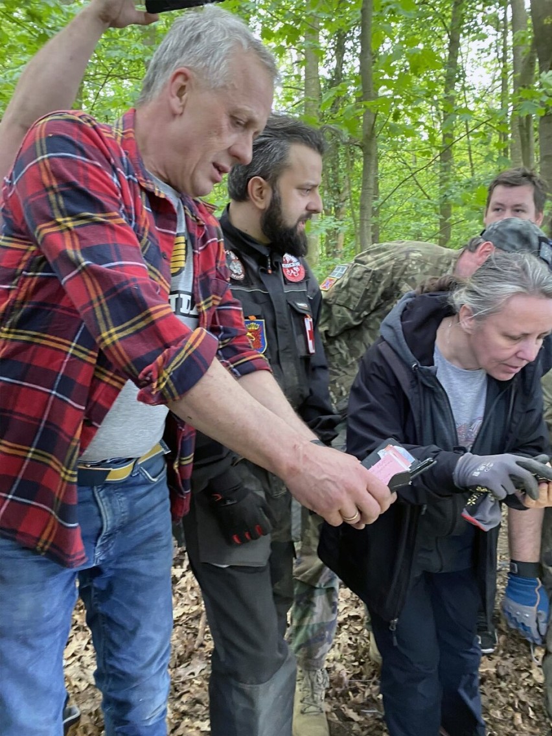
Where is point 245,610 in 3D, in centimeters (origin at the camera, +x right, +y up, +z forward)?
(-11, -91, 211)

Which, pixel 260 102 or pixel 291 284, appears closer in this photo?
pixel 260 102

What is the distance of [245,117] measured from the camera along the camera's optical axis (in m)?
1.52

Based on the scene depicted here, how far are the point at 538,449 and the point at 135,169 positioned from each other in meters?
1.90

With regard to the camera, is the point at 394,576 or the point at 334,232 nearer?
the point at 394,576

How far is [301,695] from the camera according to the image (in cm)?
294

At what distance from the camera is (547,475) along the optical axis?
2.03m

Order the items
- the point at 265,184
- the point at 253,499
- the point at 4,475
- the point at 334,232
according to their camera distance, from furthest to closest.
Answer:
the point at 334,232
the point at 265,184
the point at 253,499
the point at 4,475

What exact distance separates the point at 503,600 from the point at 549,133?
11.8ft

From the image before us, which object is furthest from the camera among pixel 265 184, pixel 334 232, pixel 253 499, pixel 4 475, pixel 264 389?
pixel 334 232

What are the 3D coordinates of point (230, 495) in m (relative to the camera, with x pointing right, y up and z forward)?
(-0.17, -0.48, 2.13)

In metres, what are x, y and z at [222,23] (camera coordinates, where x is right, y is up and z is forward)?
(-0.14, 0.92, 1.50)

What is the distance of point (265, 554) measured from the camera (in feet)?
7.25

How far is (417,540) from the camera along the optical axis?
2.27 meters

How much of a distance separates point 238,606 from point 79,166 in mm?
1623

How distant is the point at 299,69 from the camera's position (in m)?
11.3

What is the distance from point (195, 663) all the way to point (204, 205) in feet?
8.81

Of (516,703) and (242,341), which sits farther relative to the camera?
(516,703)

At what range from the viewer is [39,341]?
137 cm

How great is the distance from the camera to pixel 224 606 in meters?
2.12

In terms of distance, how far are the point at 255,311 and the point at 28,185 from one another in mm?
1384

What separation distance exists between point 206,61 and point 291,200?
1170 mm

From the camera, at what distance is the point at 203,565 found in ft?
7.14
